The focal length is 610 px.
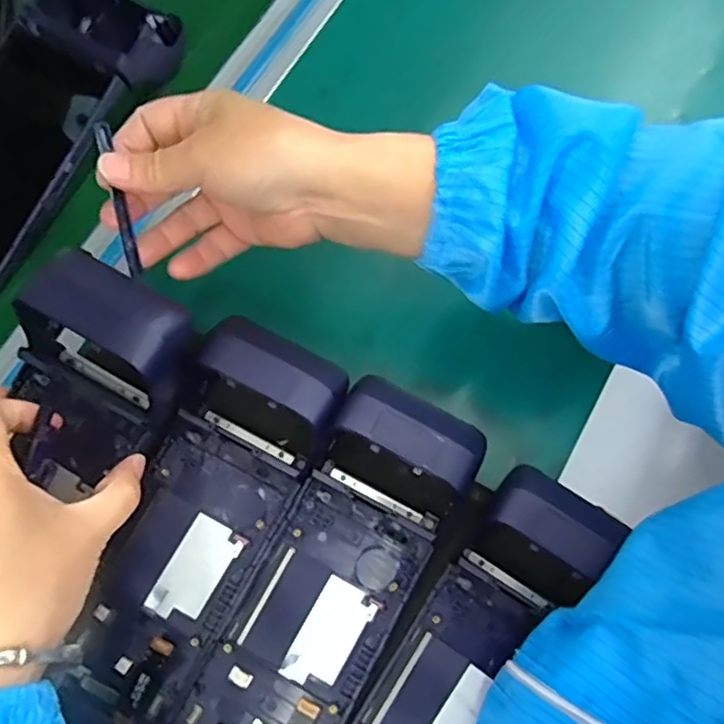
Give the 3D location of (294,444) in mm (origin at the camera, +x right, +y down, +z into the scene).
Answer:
(-40, 49, 362)

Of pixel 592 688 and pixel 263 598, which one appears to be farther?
pixel 263 598

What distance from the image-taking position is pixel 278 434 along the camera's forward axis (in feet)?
1.194

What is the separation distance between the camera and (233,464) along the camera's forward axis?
351 mm

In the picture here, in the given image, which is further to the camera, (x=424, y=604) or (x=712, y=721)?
(x=424, y=604)

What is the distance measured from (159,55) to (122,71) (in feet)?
0.101

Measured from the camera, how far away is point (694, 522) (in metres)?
0.249

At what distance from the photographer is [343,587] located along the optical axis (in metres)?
0.330

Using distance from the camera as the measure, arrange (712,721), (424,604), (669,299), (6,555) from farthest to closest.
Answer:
(424,604) > (669,299) > (6,555) > (712,721)

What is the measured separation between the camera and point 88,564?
278mm

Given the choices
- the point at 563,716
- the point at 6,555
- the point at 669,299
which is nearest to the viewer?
the point at 563,716

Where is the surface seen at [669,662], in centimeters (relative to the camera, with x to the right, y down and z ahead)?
(11.2, 11.0, 20.9)

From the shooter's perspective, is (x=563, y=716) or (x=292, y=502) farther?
(x=292, y=502)

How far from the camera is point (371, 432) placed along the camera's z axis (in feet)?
1.017

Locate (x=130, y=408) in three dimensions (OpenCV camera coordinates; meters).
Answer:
(-0.123, 0.026, 0.335)

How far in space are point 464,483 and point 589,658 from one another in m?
0.099

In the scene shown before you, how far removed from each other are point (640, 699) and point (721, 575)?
0.200ft

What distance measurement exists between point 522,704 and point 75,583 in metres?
0.203

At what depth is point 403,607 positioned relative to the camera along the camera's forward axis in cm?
32.3

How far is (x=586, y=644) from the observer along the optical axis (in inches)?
9.42

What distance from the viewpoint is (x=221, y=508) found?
34.3 cm

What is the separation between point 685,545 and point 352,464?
0.184m
